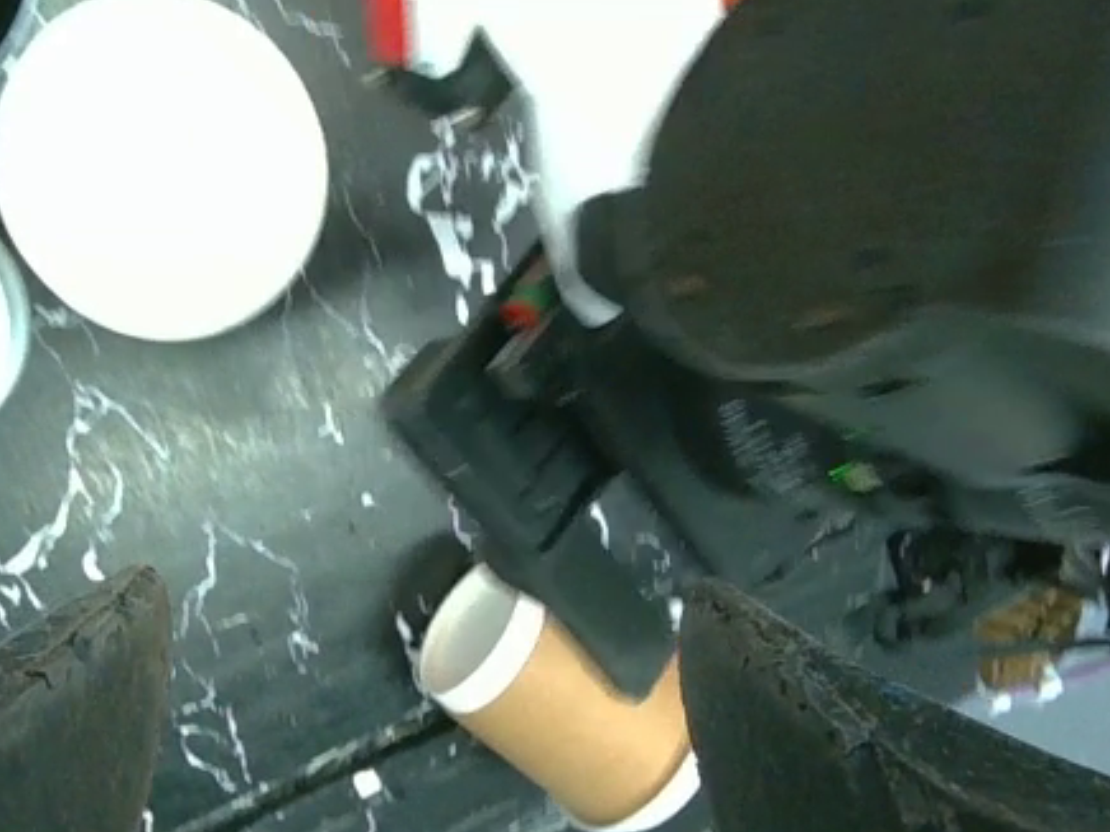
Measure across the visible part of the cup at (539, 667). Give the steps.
Actual size ≈ 12.2 cm
Endpoints: (451, 591), (691, 800)
Size in pixels = sqrt((691 - 451)^2 + (800 - 591)^2) = 318 px
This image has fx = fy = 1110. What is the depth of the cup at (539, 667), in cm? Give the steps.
Distance = focal length * actual size / size in pixels = 1110 * 12.2 / 318 = 42.6 cm
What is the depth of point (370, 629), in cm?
44.8
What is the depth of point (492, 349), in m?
0.221
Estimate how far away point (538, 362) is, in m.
0.214
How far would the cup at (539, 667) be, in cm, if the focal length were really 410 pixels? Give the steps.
Distance = focal length * actual size / size in pixels = 410 * 12.2 / 318 = 15.7 cm
